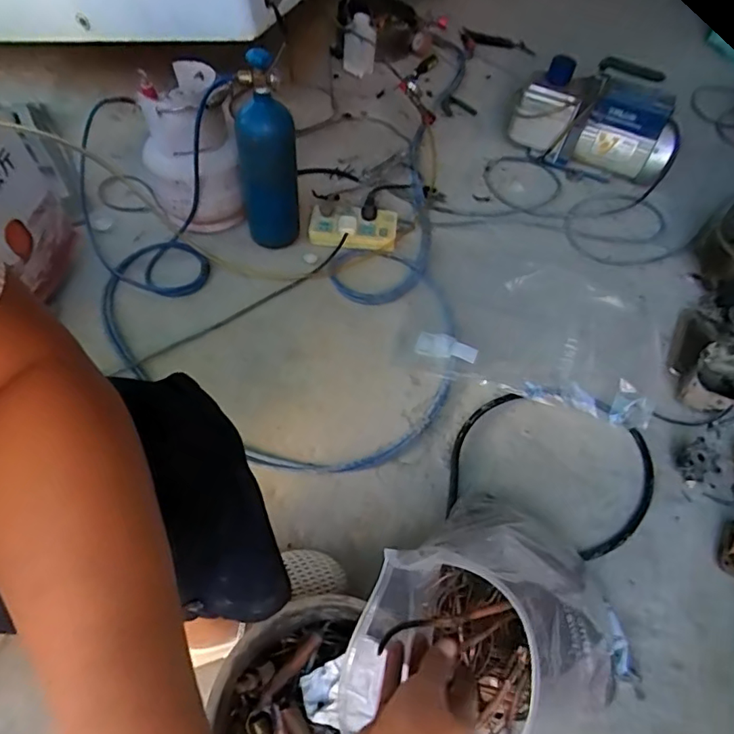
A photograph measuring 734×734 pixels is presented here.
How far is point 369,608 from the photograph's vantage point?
0.452 metres

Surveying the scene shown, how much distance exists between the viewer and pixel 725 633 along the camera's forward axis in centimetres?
71.7

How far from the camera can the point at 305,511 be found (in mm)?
750

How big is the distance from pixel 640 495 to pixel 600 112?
0.829 m

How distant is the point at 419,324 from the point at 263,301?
0.996 feet

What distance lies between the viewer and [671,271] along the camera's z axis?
1077mm

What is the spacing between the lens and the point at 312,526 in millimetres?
741

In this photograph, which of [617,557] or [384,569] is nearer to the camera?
[384,569]

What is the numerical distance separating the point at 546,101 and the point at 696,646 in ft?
3.444

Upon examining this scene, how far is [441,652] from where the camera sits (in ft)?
1.341

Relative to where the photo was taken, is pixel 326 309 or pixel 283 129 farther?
pixel 326 309

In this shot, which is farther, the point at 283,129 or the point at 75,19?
the point at 75,19

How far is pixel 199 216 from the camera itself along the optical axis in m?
1.047

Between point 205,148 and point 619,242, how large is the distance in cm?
87.4

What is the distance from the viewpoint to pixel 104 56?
1331mm

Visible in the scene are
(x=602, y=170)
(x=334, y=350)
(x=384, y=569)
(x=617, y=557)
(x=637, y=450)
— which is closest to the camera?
(x=384, y=569)

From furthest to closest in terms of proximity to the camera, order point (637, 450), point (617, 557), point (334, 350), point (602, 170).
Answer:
point (602, 170)
point (334, 350)
point (637, 450)
point (617, 557)

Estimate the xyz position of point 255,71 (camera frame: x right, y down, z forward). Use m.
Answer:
(-0.177, -0.469, 0.825)

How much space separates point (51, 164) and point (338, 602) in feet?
3.625

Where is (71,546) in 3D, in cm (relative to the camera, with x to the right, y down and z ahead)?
(-11.6, 7.0, 20.3)

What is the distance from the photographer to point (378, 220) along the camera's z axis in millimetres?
1072

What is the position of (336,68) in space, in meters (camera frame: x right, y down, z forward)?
(-0.089, -0.864, 1.501)

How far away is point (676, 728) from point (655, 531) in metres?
0.246
